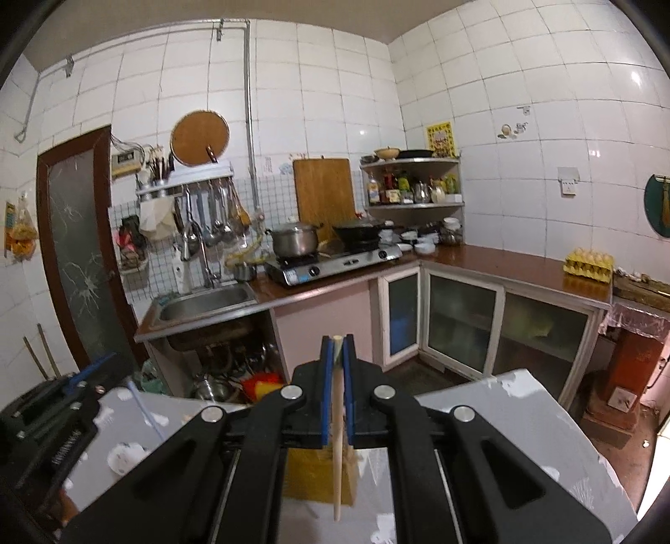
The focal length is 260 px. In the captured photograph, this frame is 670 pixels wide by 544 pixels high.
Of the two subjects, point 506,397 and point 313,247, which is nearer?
point 506,397

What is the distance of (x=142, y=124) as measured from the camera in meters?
1.023

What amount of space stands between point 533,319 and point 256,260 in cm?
154.9

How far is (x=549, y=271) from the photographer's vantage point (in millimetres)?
991

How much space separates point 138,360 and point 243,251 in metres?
1.049

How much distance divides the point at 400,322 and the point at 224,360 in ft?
3.493

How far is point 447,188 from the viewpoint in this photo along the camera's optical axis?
170.2 cm

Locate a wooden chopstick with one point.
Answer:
[337,460]

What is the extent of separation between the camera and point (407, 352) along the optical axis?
1.578m

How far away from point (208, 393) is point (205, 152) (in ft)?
4.482

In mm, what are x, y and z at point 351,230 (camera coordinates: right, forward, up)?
(86, 1441, 251)

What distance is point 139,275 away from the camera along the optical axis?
1.215m

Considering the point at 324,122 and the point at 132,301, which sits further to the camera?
the point at 324,122

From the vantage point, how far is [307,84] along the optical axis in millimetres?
1486

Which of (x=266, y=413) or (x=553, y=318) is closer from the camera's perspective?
(x=266, y=413)

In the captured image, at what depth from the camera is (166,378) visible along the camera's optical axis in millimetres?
891

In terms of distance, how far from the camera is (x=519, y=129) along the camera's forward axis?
1.128m

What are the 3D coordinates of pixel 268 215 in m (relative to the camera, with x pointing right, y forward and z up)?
(-0.425, 1.554, 0.374)
